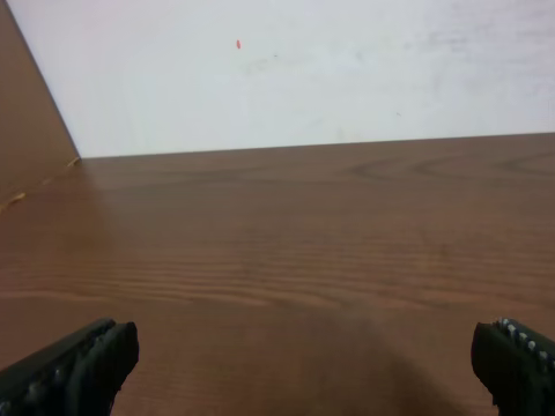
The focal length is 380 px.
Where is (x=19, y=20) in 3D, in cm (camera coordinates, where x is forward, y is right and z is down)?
(62.1, -40.6, -29.6)

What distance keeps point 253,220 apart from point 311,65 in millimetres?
260

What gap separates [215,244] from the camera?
424 millimetres

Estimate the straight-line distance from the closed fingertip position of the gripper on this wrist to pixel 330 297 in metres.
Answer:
0.238

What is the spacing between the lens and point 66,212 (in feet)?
1.819

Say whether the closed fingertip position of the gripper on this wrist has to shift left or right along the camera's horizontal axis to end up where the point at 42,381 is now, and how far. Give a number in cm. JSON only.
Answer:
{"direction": "left", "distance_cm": 4.7}

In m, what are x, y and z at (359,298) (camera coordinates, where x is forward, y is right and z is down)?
(0.318, 0.070, 0.078)

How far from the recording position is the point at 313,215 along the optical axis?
0.440 meters

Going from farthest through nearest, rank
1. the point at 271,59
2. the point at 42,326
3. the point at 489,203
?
the point at 271,59 > the point at 489,203 > the point at 42,326

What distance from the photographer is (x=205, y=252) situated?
41.5 centimetres

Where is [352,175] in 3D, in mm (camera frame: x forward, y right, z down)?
(508, 102, -45)

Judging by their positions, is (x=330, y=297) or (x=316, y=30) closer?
(x=330, y=297)

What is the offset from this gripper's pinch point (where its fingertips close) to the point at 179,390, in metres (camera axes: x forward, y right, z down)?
(0.181, -0.077, 0.098)

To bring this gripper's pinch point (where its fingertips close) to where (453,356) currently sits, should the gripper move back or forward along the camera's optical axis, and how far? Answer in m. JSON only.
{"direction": "forward", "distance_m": 0.161}

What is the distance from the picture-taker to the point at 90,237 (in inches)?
18.99

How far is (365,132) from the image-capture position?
587 millimetres

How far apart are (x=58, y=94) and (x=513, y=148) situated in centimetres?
74.0

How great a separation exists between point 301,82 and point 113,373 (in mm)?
540

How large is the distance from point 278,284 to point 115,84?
1.593 ft

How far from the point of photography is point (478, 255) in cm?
33.6

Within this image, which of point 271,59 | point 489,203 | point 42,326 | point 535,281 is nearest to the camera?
point 535,281

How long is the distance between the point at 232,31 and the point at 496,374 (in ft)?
1.878

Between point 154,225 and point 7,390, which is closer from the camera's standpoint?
point 7,390

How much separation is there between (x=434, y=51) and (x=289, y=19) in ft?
0.682

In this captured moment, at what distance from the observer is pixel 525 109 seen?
51.7 centimetres

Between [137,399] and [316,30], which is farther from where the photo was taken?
[316,30]

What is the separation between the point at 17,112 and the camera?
0.620 m
